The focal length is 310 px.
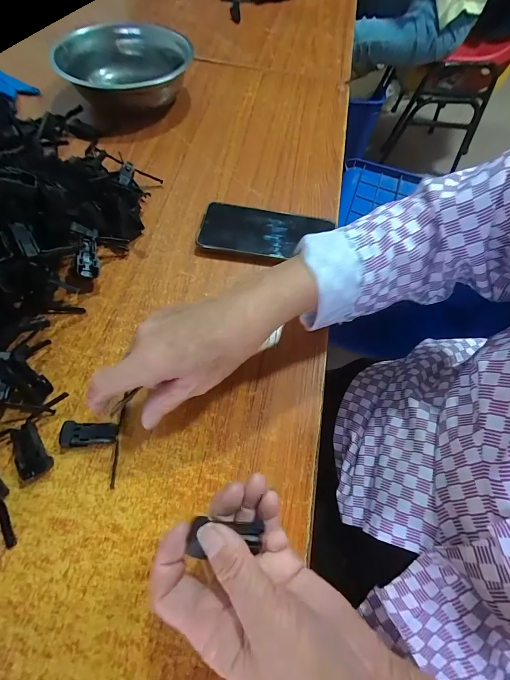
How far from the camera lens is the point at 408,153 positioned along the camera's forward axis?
4.323 ft

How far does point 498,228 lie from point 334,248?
0.120 meters

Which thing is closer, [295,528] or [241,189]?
[295,528]

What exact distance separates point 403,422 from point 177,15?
0.935 m

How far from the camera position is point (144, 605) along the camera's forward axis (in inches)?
8.67

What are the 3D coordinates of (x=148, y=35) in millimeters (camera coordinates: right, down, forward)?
(-177, -507, 516)

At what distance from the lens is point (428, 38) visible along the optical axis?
91.3 centimetres

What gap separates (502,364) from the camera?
222mm

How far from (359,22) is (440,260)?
98.2cm

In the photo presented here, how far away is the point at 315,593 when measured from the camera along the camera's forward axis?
0.604ft

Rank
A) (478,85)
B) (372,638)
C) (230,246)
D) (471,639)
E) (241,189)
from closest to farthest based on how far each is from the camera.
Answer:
(372,638)
(471,639)
(230,246)
(241,189)
(478,85)

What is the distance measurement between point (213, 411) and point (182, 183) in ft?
1.019

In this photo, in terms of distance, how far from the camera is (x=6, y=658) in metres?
0.204

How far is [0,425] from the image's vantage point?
0.270 metres

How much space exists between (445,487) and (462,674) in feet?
0.467

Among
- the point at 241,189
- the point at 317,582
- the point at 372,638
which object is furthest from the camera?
the point at 241,189

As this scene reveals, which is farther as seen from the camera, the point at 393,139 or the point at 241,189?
the point at 393,139

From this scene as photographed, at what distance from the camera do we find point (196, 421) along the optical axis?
28.3cm

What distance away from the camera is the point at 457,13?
2.859 ft

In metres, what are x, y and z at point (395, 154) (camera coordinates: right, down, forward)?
(0.581, -0.768, 1.277)

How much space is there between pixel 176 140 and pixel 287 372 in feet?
1.301

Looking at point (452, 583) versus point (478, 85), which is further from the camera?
point (478, 85)

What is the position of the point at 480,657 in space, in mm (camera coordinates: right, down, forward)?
(168, 237, 230)
